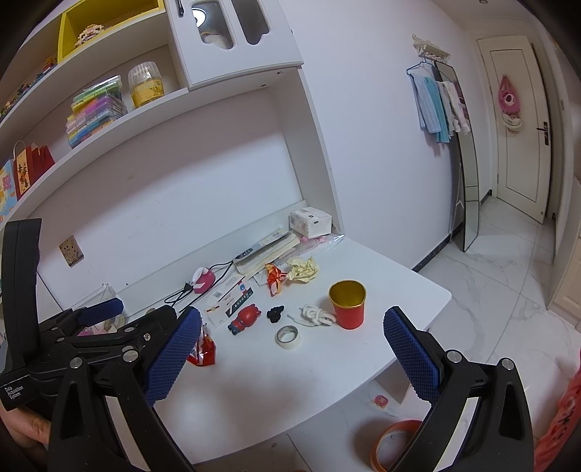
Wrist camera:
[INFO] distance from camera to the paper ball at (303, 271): 554 mm.
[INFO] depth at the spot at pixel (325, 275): 577 mm.
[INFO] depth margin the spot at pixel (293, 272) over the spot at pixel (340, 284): 145 mm.
